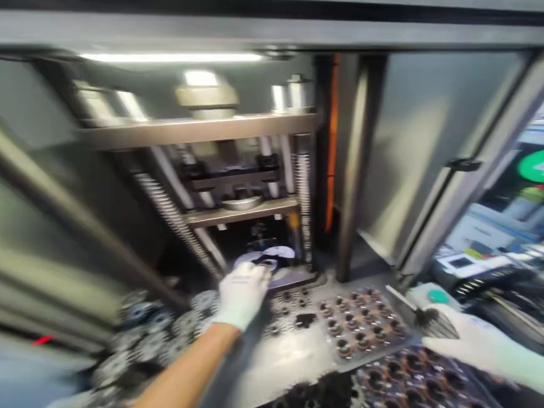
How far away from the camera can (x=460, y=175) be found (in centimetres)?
23.8

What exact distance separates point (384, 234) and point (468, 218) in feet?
2.310

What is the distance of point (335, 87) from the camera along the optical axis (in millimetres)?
330

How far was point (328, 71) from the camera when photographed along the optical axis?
12.29 inches

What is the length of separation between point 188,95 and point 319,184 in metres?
0.334

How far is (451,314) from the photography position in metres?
0.292

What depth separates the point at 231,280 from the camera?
0.409 meters

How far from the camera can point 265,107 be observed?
0.940 feet

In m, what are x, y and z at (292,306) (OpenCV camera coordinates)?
(0.054, 0.341, 0.508)

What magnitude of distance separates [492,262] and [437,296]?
9.82 inches

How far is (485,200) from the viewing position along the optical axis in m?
0.753

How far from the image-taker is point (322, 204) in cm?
52.9

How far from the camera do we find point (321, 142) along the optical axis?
1.318ft

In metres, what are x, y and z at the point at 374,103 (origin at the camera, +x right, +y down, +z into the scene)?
(0.130, -0.170, 0.225)

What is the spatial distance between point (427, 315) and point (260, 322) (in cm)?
42.1

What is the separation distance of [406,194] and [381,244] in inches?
10.72

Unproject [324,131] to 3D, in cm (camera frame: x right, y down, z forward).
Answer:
(10.8, -19.9, 38.6)

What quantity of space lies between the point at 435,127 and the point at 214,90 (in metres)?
0.370
